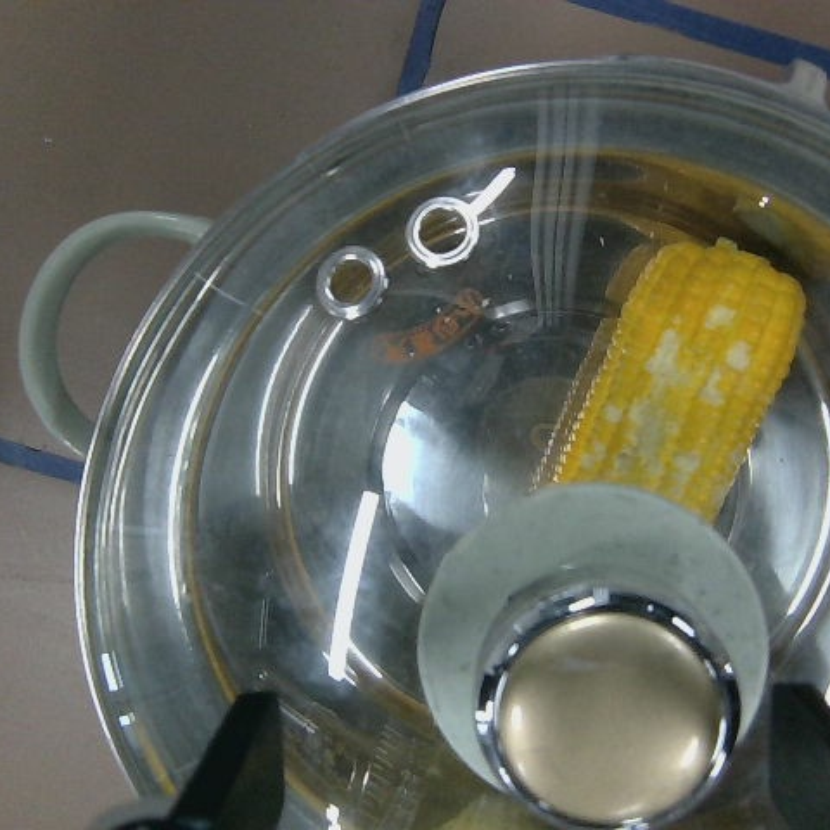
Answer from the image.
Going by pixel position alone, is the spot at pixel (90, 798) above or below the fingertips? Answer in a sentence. In the 2D image, the spot at pixel (90, 798) is below the fingertips.
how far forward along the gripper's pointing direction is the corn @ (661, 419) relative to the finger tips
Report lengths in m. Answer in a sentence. Counting only the direction the gripper points, the corn @ (661, 419) is ahead of the jaw tips by 0.072 m.
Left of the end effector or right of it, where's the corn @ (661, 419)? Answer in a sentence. From the hand's current position, the corn @ (661, 419) is to the right.
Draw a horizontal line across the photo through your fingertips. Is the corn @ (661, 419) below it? No.
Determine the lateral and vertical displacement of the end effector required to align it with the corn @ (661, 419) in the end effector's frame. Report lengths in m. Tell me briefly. It's 0.044 m right and 0.049 m up.
